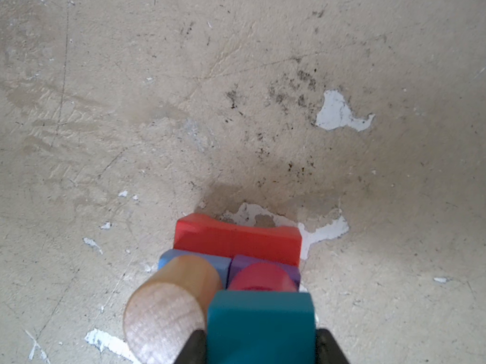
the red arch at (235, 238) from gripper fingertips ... 5.7 cm.
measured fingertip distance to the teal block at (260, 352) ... 0.9 cm.
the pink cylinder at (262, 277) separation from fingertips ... 2.8 cm.
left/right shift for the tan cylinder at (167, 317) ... Left by 2.9 cm.
